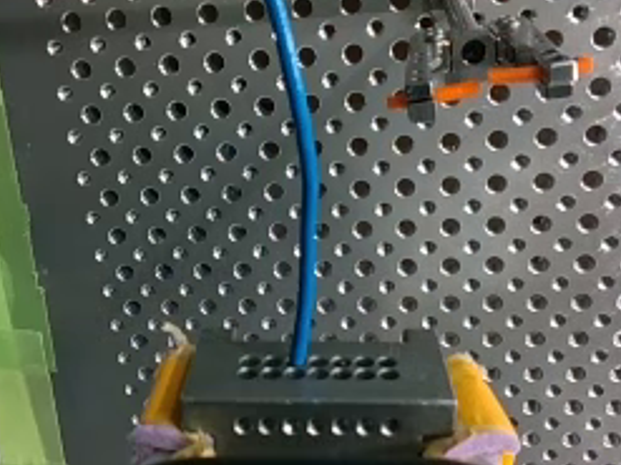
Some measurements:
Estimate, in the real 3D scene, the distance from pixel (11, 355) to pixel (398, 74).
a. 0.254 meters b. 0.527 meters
a
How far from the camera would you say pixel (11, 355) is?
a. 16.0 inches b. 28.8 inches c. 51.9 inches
a
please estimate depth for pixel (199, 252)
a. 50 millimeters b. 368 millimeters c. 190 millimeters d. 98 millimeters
b
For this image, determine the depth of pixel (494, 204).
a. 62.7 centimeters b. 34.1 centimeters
b
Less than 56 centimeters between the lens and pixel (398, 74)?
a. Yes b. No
a
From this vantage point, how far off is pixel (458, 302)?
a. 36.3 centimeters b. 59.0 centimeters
a
